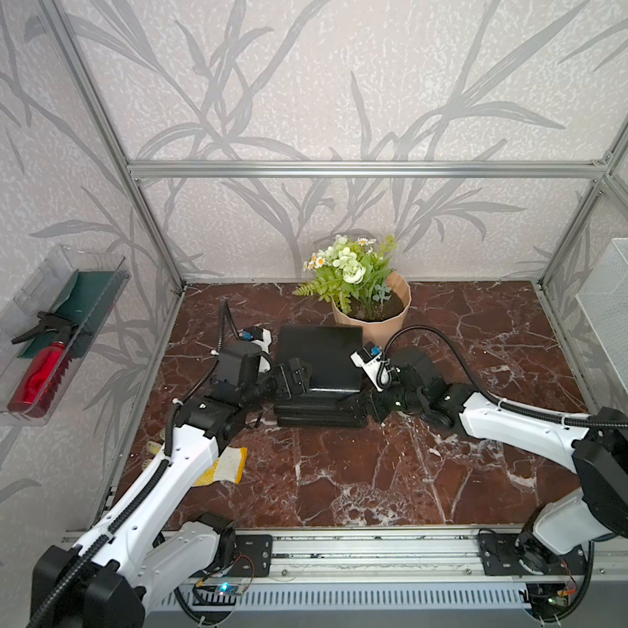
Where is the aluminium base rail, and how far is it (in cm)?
(293, 577), 73.0 cm
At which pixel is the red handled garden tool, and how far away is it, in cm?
(34, 393), 56.7 cm
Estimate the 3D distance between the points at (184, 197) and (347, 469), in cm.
81.1
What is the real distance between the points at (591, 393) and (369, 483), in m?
0.66
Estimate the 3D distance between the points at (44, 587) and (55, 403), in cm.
30.1
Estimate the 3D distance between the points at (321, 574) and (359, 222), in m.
0.85
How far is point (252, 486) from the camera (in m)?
0.84
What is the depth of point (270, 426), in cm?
92.6
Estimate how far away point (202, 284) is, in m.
1.23
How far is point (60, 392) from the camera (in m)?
0.62
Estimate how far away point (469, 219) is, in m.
1.11
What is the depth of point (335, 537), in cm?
78.1
